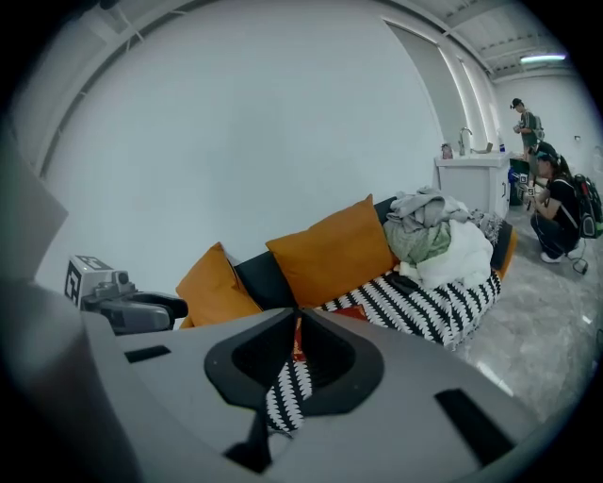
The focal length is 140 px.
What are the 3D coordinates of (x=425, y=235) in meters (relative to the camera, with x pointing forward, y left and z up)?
(0.519, -0.552, 0.017)

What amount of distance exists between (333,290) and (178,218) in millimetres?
900

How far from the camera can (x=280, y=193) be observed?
703 millimetres

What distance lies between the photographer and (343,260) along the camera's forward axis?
601 mm

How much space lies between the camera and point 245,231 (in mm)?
728

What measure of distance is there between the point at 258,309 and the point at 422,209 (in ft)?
2.87

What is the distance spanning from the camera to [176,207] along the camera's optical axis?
62.1 centimetres

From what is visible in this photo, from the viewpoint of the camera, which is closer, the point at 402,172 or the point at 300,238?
the point at 300,238

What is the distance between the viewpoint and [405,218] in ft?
2.00

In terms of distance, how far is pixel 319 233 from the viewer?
58.9cm

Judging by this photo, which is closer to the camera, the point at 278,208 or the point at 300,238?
the point at 300,238

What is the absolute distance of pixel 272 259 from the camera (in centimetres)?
74.0

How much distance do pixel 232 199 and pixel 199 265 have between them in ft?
1.24

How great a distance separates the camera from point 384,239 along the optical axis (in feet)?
2.00

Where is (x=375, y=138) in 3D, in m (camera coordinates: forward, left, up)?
(0.684, -0.435, 0.598)

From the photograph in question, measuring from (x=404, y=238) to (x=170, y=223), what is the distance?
1248 mm

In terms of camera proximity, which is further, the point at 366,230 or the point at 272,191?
the point at 272,191

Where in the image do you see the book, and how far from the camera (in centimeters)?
(351,312), 48.9 centimeters
